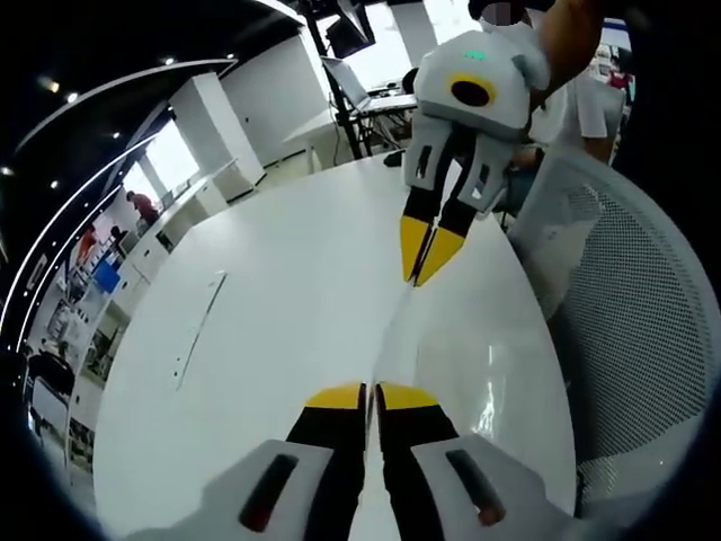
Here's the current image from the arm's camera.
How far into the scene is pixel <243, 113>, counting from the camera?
around 12.2ft
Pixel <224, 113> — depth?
around 10.3ft
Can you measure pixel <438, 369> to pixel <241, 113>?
around 18.5ft
